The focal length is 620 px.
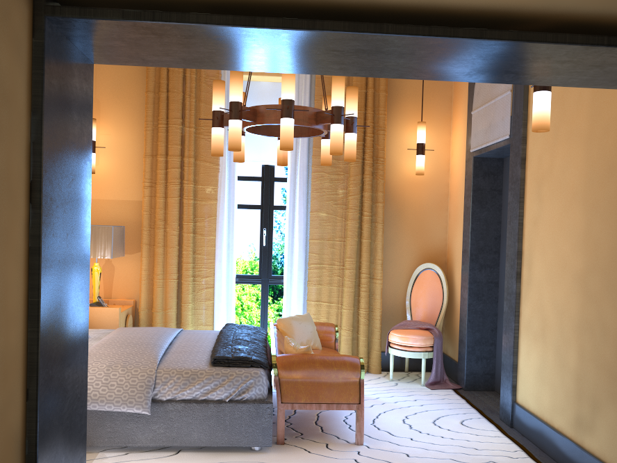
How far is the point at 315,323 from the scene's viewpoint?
18.1 ft

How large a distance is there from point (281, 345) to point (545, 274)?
76.3 inches

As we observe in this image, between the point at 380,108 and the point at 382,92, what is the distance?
0.16 m

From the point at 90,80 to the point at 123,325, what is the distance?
3573 mm

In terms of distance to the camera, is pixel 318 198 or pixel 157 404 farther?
pixel 318 198

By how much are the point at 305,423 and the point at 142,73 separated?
384 centimetres

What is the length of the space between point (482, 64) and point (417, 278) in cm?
406

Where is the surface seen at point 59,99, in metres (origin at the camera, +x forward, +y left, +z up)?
(2.20, 0.88, 0.47)

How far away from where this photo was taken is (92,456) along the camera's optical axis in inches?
147

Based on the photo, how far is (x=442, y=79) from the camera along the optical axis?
271 centimetres

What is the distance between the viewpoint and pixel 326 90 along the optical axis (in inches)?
245

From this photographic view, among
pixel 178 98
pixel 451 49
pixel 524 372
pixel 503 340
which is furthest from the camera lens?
pixel 178 98

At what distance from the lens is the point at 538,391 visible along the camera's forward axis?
4.24 metres

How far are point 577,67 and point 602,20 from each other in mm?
284

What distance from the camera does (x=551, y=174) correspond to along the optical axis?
4.18 metres

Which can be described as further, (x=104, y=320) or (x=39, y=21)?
(x=104, y=320)

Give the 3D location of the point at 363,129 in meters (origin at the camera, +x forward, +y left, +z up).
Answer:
(6.19, -0.54, 1.02)

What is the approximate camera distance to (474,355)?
5.67 m

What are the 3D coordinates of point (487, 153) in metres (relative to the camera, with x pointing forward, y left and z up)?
(5.39, -1.56, 0.68)

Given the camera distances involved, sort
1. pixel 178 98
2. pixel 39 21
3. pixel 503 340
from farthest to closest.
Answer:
pixel 178 98 > pixel 503 340 > pixel 39 21

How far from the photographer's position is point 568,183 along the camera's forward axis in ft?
12.9

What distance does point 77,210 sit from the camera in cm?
244
